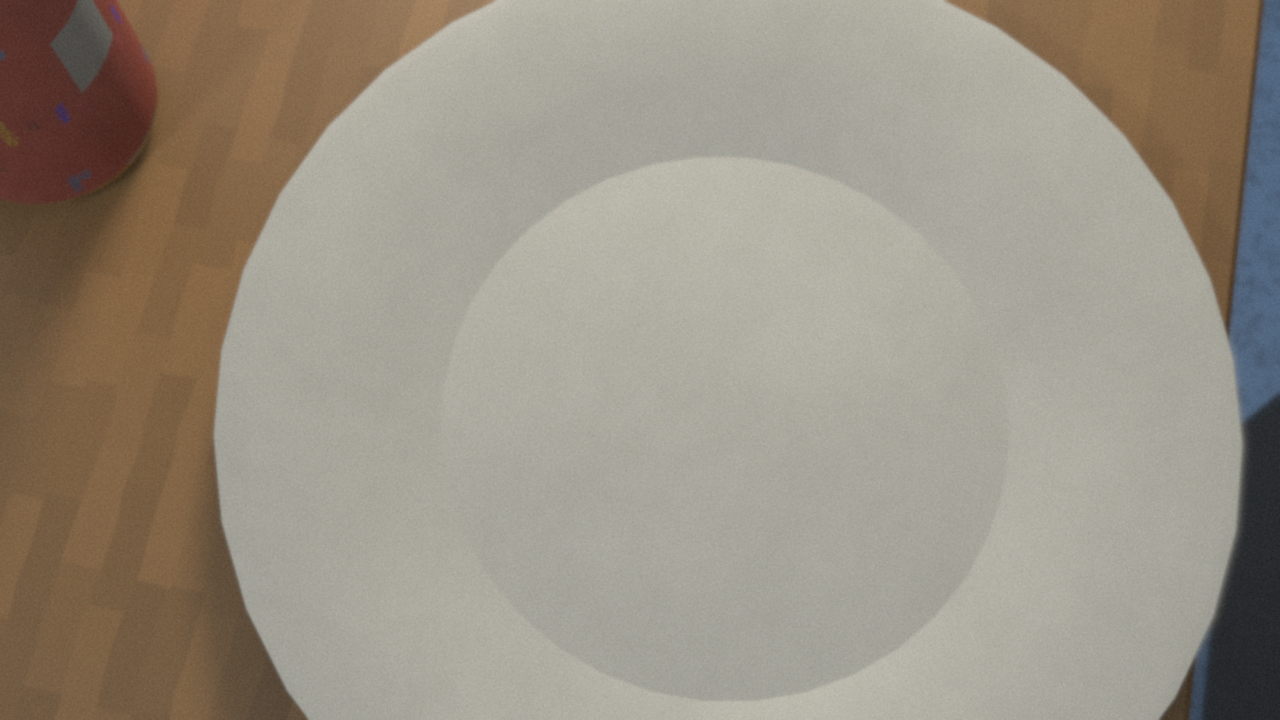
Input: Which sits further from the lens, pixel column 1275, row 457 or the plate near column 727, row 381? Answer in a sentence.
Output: In this photo, of the plate near column 727, row 381 and pixel column 1275, row 457, the more distant one is pixel column 1275, row 457.
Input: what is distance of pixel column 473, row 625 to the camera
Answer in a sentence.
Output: The camera sees pixel column 473, row 625 at a depth of 14.5in.
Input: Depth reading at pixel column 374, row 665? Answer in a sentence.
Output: Measured from the camera, pixel column 374, row 665 is 14.1in away.
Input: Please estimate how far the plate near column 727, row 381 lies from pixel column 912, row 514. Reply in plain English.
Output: Straight-line distance, the plate near column 727, row 381 to pixel column 912, row 514: 2.0in.
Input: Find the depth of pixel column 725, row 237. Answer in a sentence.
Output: The camera is separated from pixel column 725, row 237 by 15.8in.
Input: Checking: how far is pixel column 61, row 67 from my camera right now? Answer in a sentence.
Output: The distance from the camera to pixel column 61, row 67 is 14.1in.
